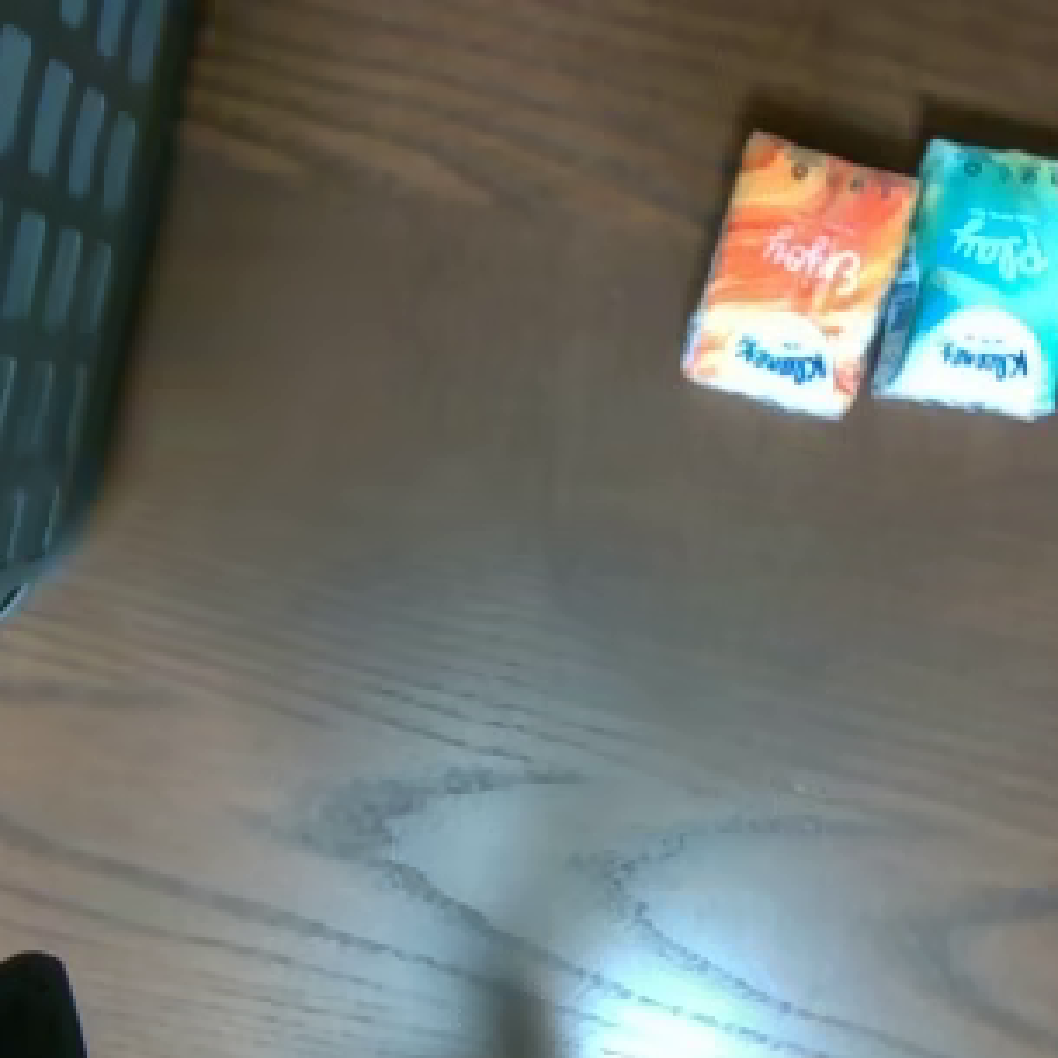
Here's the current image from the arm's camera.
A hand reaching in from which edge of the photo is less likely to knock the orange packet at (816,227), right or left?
left

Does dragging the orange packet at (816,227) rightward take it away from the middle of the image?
yes

